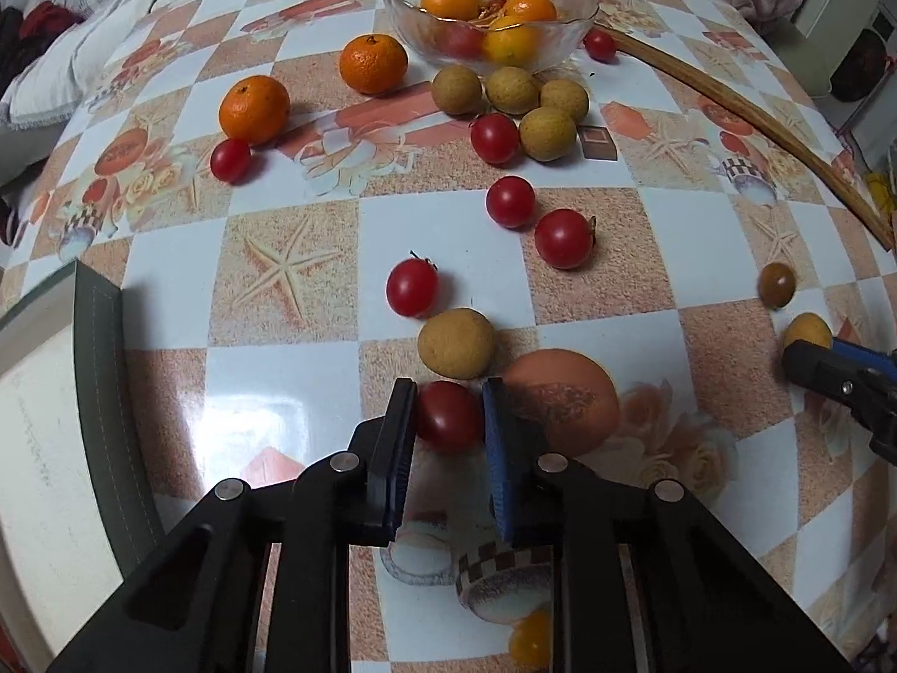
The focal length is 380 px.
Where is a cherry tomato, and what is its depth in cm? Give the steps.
Pixel: (564, 235)
Edge pixels: (535, 228), (592, 249)
Size in the image = sqrt((592 - 535)^2 + (249 - 228)^2) = 61 px
Actual size ≈ 2.3 cm
Depth = focal length * actual size / size in the image = 380 * 2.3 / 61 = 14.3 cm
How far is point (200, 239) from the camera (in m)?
0.151
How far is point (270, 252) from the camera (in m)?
0.149
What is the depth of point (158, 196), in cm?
16.2
